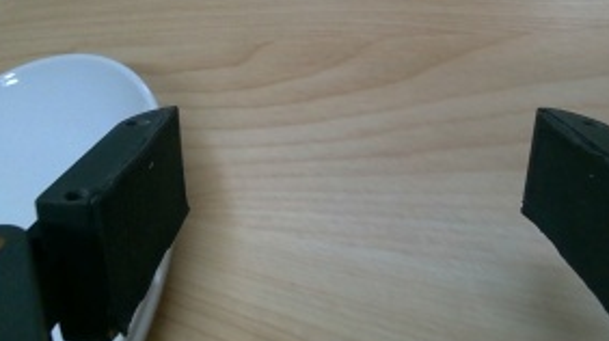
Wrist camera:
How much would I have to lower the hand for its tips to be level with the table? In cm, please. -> I'd estimate 4.9 cm.
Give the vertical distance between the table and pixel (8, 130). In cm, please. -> Its height is 1.6 cm.
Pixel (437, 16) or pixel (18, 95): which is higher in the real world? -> Pixel (18, 95) is higher.
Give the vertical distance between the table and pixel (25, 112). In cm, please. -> Its height is 1.6 cm.
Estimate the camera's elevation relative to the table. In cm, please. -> It's 14.2 cm up.
